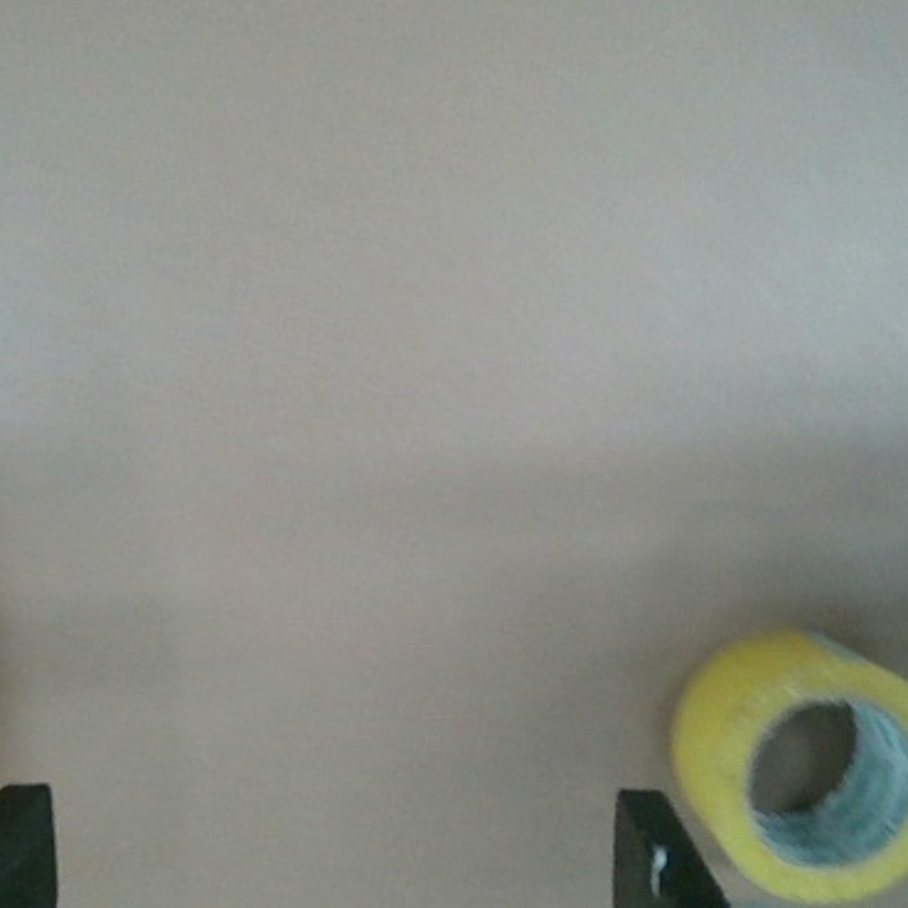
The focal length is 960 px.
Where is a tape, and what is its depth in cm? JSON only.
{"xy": [842, 850], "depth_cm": 42.1}
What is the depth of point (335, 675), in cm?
44.4
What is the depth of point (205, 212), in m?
0.42
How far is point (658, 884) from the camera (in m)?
0.12
